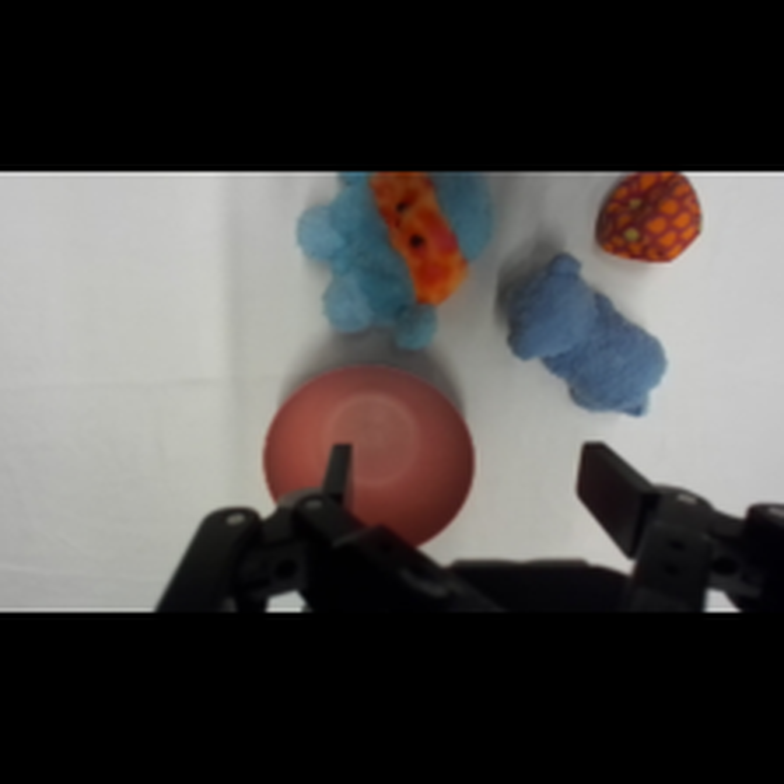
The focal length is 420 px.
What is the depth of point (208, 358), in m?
0.388
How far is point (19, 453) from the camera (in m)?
0.416
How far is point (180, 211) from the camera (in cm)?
35.1
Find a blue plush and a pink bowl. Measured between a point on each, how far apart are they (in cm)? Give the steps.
Blue plush: at (607, 362), depth ≈ 34.4 cm
Pink bowl: at (411, 446), depth ≈ 41.1 cm
Offset in the image plane ≈ 17.4 cm
Depth offset = 41.1 − 34.4 = 6.7 cm
Straight-line distance = √(offset in the image plane² + depth offset²) = √(17.4² + 6.7²) = 18.6 cm
